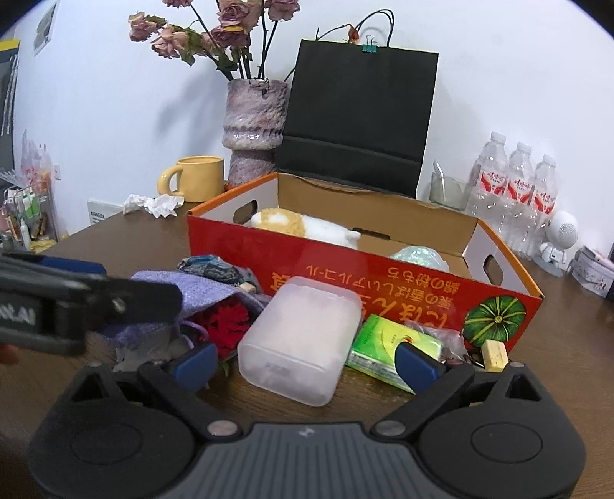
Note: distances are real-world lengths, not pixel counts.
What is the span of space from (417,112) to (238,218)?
331 millimetres

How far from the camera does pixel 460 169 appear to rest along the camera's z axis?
19.73 inches

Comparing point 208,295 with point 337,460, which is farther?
point 208,295

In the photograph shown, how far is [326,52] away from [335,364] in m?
0.506

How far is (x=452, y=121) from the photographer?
0.460 metres

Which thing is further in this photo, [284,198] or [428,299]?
[284,198]

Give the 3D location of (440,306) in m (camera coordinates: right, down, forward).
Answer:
(0.107, 0.024, 0.215)

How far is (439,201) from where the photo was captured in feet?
1.646

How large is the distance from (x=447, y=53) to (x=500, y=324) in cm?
53.4

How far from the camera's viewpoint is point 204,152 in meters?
0.677

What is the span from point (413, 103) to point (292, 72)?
296 mm

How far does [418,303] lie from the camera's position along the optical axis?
0.219 meters

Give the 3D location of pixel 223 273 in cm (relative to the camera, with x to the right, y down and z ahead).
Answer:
(-6.7, -0.2, 21.7)

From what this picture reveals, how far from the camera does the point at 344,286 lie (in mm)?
230

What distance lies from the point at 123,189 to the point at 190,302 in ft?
3.179

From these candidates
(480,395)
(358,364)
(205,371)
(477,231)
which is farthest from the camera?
(477,231)

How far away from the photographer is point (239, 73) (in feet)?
1.526

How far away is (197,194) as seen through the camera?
487 mm

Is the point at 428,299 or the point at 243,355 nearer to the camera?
the point at 243,355

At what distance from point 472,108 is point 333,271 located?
19.63 inches

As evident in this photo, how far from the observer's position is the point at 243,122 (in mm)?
478

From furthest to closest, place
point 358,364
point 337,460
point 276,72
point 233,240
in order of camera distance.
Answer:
point 276,72, point 233,240, point 358,364, point 337,460

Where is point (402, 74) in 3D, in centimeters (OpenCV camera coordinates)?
(15.4, -33.4, 36.6)
